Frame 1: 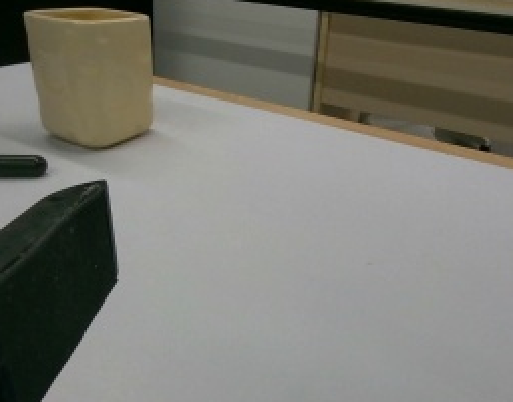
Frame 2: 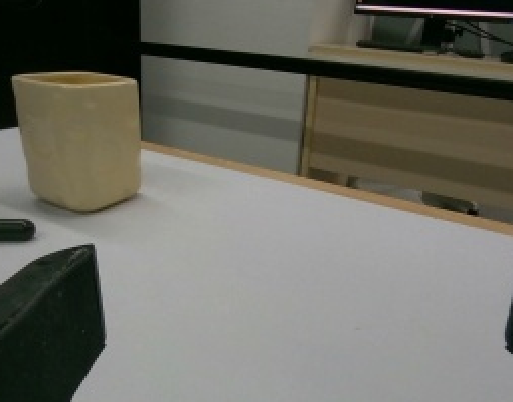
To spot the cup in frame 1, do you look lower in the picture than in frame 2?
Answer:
no
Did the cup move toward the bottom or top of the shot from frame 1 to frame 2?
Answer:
bottom
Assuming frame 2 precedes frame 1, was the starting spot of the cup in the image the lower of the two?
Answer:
yes
